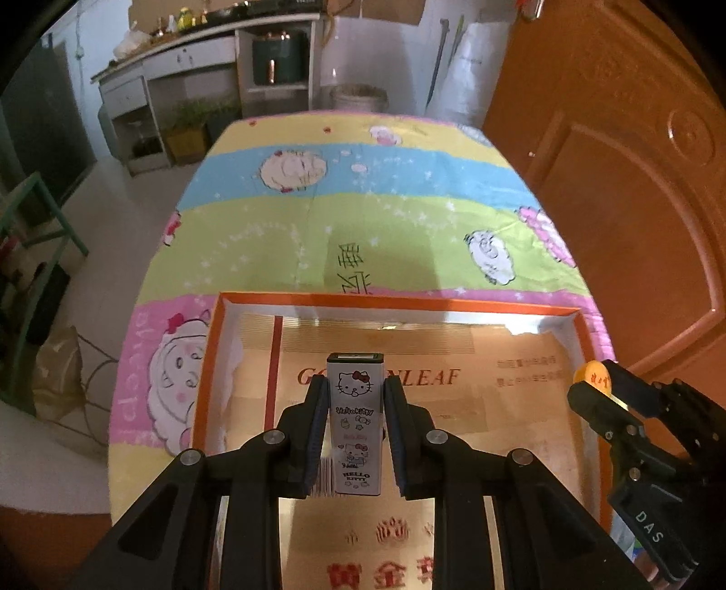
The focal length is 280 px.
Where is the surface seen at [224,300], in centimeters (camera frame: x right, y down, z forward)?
(-9.3, -0.7, 17.9)

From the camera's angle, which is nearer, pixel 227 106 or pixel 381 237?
pixel 381 237

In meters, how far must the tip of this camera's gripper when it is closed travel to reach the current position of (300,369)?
0.068

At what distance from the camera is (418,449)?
0.076 metres

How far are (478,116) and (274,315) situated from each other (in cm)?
119.0

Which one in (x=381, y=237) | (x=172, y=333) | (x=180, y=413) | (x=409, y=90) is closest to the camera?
(x=180, y=413)

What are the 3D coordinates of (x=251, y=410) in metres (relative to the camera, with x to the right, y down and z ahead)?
(-0.071, 0.066, 0.169)

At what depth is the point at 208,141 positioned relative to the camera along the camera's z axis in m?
1.117

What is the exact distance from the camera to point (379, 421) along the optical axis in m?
0.118

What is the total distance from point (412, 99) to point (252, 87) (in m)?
0.969

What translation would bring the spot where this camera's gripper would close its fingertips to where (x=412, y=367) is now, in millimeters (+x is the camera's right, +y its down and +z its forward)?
(38, 6, 63)

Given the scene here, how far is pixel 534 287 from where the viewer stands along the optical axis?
0.248 metres

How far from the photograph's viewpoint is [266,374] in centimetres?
18.2

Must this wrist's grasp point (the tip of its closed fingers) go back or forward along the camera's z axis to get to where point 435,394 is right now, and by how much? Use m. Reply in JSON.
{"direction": "forward", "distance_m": 0.054}

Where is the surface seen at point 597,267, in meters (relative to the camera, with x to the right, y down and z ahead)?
(0.452, -0.081, 0.383)

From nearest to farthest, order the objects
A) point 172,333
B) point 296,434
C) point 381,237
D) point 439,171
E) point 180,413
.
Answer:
1. point 296,434
2. point 180,413
3. point 172,333
4. point 381,237
5. point 439,171

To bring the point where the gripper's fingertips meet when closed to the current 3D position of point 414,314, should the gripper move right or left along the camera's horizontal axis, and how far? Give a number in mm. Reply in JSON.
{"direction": "right", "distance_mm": 40}

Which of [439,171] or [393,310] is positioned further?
[439,171]

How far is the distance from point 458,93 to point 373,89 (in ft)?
1.798

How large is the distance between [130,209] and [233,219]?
1.363 meters

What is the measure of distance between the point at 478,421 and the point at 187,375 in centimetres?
21.5

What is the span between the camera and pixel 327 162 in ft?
1.053

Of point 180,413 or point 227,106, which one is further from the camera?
point 227,106

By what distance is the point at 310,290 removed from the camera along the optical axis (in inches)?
8.68

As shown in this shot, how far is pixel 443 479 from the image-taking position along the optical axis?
6.4 cm

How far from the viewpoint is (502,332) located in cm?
21.4

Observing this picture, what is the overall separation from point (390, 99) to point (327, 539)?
6.218ft
